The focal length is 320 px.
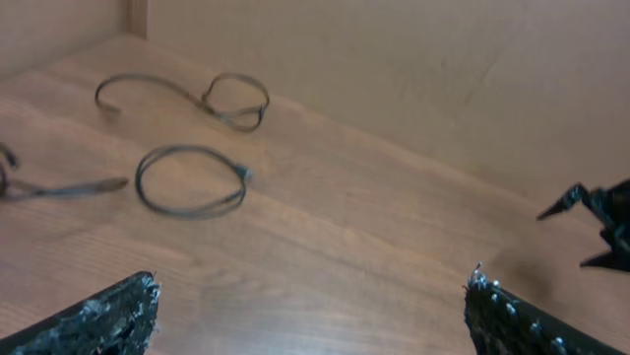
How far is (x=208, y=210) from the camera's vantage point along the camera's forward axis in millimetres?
505

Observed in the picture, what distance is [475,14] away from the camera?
67.9 cm

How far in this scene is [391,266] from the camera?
550 mm

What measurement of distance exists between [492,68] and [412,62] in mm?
182

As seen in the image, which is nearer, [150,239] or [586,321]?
[150,239]

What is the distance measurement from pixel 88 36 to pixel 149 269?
0.634 metres

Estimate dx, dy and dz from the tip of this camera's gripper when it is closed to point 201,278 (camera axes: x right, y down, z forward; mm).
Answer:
(-152, 99, 328)

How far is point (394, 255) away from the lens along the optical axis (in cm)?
57.2

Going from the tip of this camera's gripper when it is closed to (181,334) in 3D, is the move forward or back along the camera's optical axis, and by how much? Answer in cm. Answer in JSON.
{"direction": "forward", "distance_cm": 27.2}

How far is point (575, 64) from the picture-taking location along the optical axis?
700 mm

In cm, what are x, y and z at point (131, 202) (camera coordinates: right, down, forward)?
(-27.2, 3.6, 46.8)

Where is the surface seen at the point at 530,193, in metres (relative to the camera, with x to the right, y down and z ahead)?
(0.608, 0.044, 0.901)

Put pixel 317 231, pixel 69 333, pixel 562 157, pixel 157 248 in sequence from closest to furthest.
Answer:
pixel 69 333
pixel 157 248
pixel 317 231
pixel 562 157

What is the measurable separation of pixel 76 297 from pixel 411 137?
775 millimetres

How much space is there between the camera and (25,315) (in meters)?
0.332

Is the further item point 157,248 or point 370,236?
point 370,236

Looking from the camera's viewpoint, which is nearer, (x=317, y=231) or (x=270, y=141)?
(x=317, y=231)

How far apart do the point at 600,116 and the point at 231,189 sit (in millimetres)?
864

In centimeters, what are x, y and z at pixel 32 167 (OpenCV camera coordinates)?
(-40.6, -1.6, 45.4)

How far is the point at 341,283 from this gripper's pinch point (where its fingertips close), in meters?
0.418

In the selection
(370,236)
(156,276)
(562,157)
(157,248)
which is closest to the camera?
(156,276)

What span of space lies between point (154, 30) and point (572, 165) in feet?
3.762

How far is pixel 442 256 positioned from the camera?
61.4cm

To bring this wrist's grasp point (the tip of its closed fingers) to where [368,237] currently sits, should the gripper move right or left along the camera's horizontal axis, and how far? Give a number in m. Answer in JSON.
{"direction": "right", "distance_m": 0.096}

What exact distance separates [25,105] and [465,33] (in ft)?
2.819

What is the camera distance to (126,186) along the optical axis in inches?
19.08

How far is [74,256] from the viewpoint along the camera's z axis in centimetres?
38.8
